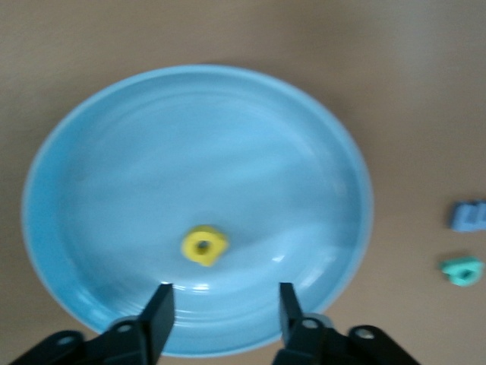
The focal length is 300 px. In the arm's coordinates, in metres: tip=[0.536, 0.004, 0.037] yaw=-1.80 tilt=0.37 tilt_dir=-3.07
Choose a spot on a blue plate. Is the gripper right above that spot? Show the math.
Blue plate: at (175, 150)
Going straight down, the gripper lands at: (223, 250)
Error right in the image ≈ -0.024 m
Error up in the image ≈ 0.073 m
Image right, in the arm's axes = (cos(yaw), sin(yaw)) = (cos(-1.80), sin(-1.80)) = (-0.227, -0.974)
Image up, in the arm's axes = (-sin(yaw), cos(yaw)) = (0.974, -0.227)
Move = error right · image right + error up · image up = -0.024 · (-0.227, -0.974) + 0.073 · (0.974, -0.227) = (0.077, 0.007) m
New position = tip + move = (0.536, 0.004) + (0.077, 0.007) = (0.613, 0.011) m
Distance to move = √(0.077² + 0.007²) = 0.077 m
Lined up (within 0.02 m)? 0.077 ≥ 0.02, so no
